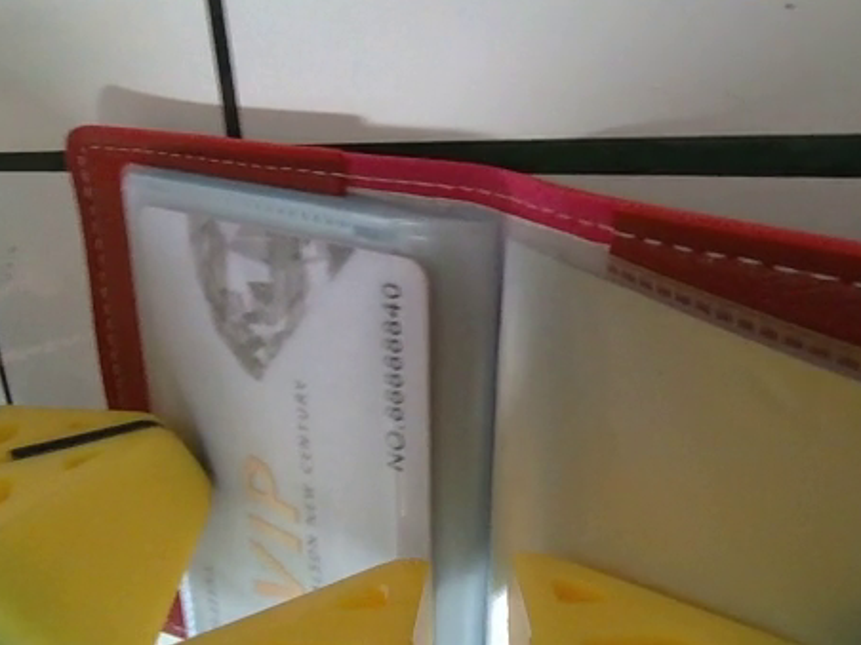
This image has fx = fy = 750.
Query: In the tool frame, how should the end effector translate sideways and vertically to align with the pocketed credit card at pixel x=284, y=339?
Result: 0.025 m left; 0.025 m up
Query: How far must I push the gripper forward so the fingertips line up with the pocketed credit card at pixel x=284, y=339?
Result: 0.021 m
